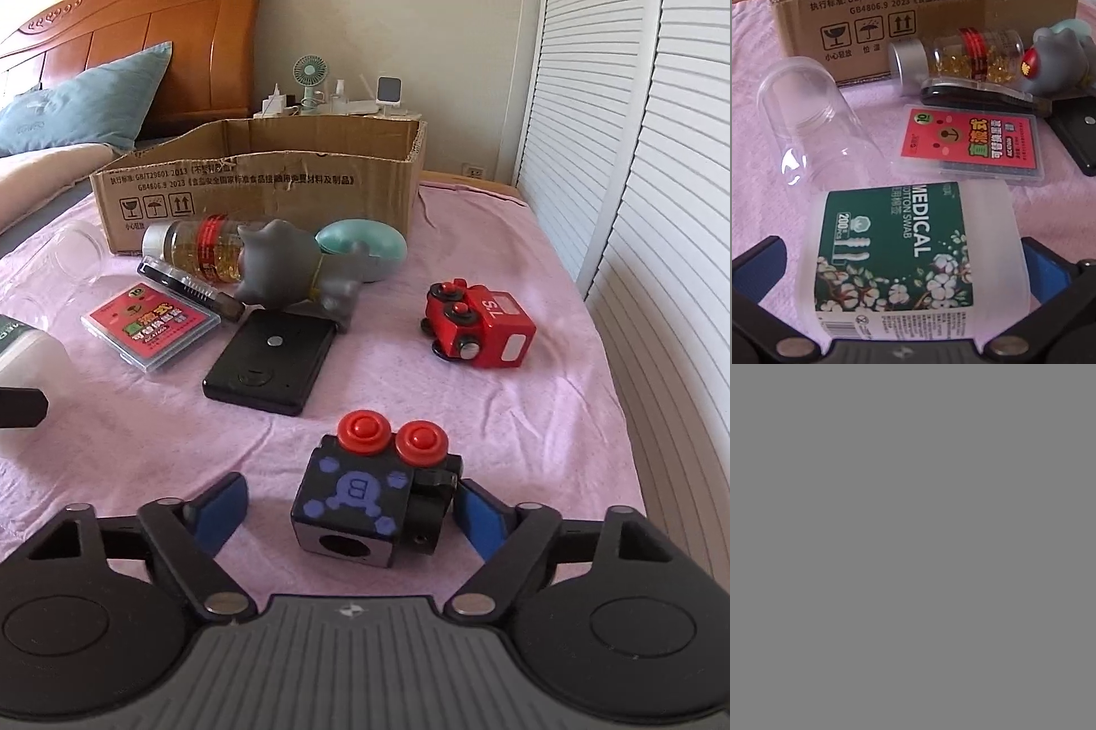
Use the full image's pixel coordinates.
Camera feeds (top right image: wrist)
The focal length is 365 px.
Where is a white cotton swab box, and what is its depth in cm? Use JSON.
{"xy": [914, 256], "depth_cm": 12.4}
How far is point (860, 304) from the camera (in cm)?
11.3
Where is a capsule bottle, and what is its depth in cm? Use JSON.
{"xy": [955, 54], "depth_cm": 23.3}
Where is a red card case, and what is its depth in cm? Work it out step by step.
Pixel: (969, 138)
Endpoints: (903, 135), (1039, 151)
Size in pixels = sqrt((1039 - 903)^2 + (151 - 135)^2) = 137 px
Actual size ≈ 8.1 cm
Distance = focal length * actual size / size in pixels = 365 * 8.1 / 137 = 21.6 cm
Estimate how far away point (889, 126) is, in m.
0.238
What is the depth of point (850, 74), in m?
0.266
